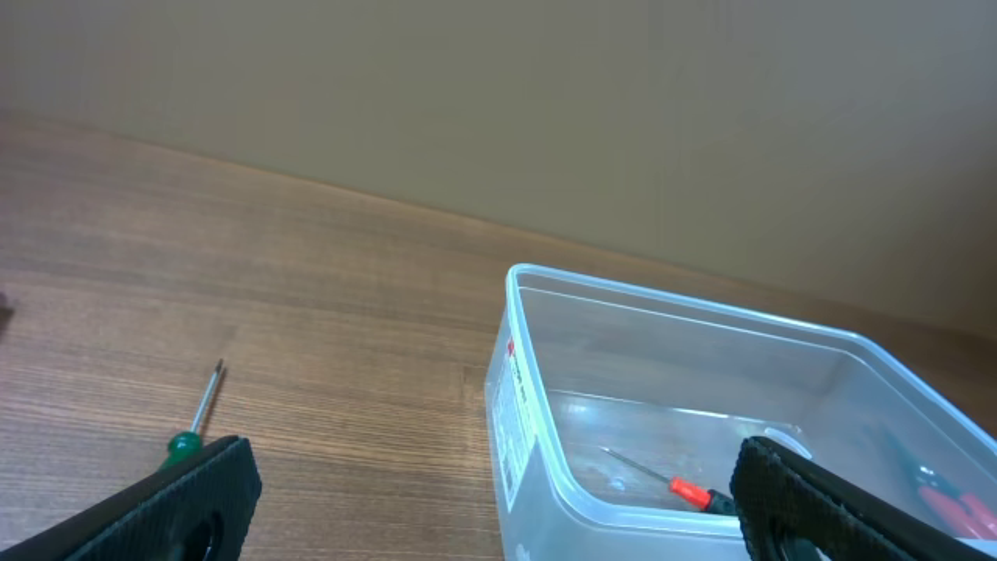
> How should the gripper move laterally to back off from the green screwdriver near (195, 424): to the right or to the left?
1) right
2) left
1) right
> Tell me if the fingertips are on the left or right side of the red-and-black screwdriver near (694, 494) as seen in the image.
1) left
2) right
1) left
